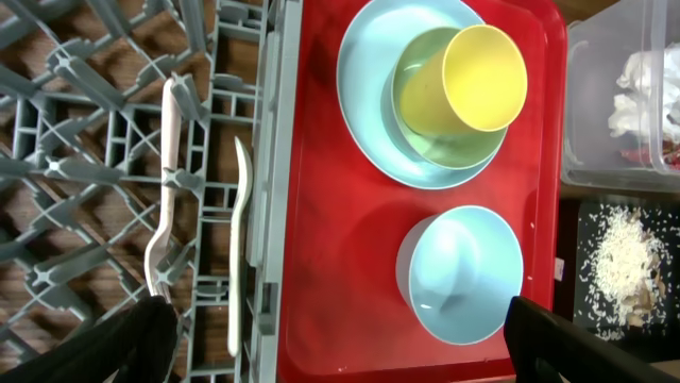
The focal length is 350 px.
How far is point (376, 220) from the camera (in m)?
0.316
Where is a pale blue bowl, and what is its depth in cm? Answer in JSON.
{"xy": [459, 260], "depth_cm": 34.0}
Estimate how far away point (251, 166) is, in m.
0.256
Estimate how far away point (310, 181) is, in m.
0.297
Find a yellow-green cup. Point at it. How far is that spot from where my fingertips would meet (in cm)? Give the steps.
Where the fingertips would meet: at (337, 315), depth ~ 9.5 cm
Yellow-green cup: at (463, 94), depth ~ 28.3 cm
Ahead = object depth - fingertip depth = 28.3 - 9.5 = 18.8 cm
Right of the fingertips ~ 10.2 cm
Down from the fingertips ~ -11.5 cm
Distance = sqrt(ahead**2 + right**2 + down**2) = sqrt(18.8**2 + 10.2**2 + (-11.5)**2) = 24.3 cm
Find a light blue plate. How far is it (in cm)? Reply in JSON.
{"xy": [390, 20], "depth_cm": 31.4}
